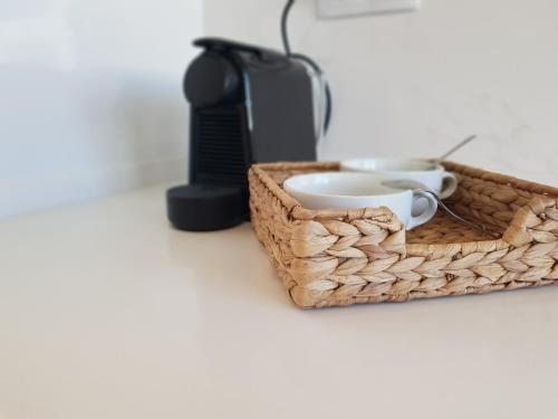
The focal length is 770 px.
Of the black plastic casing and the cup rim near [337, 196], which one is farther from the camera?
Answer:
The black plastic casing
Report the depth value at the metal spoon near [454, 149]. A rough figure will do. Don't use digits.
Answer:
Eight hundred six millimetres
Please give distance of the metal spoon near [454, 149] from the white ceramic cup near [358, 194]. A rough figure will do. Don't use digits.
Answer:
One hundred ninety-nine millimetres
Please report the distance between the lens and the white ceramic cup near [358, 194]. A rough figure will do. Don't use digits.
Answer:
Six hundred fifty-three millimetres
